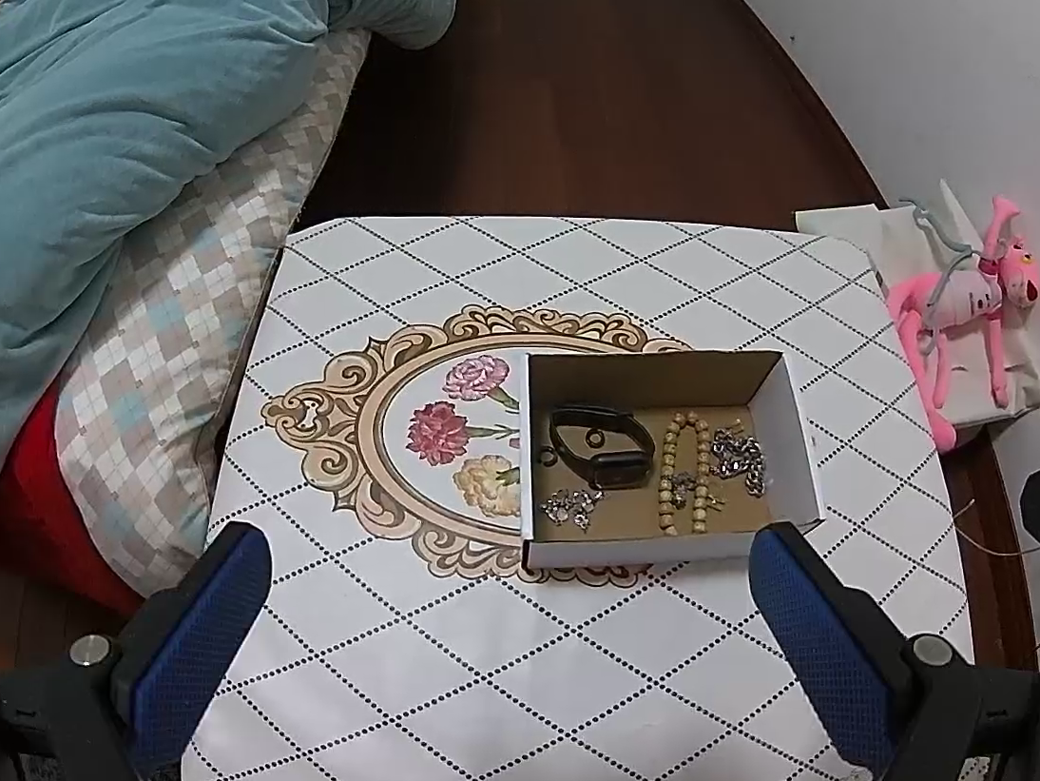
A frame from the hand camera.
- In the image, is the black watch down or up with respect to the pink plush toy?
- down
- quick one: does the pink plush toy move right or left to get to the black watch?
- left
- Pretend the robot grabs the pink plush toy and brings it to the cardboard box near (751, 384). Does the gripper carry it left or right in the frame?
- left
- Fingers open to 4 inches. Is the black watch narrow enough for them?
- yes
